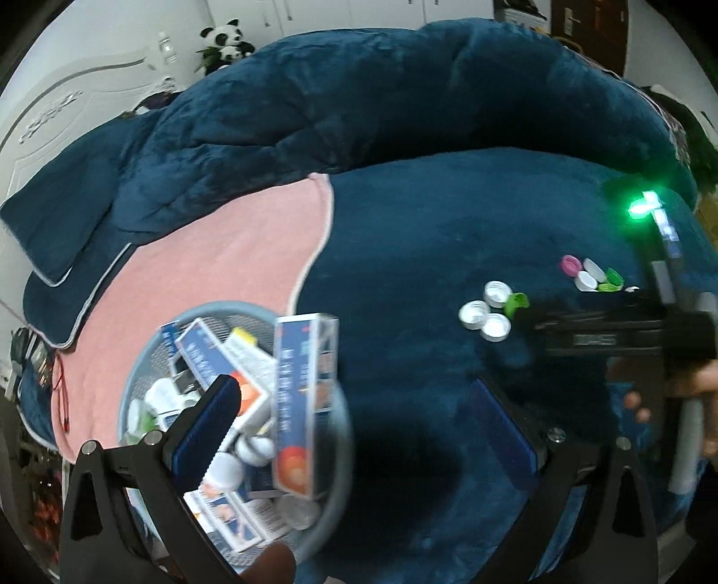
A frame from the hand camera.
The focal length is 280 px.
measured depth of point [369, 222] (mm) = 407
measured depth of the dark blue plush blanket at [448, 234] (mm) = 367
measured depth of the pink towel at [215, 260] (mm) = 412
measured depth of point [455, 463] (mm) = 214
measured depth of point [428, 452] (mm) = 225
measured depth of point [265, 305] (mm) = 341
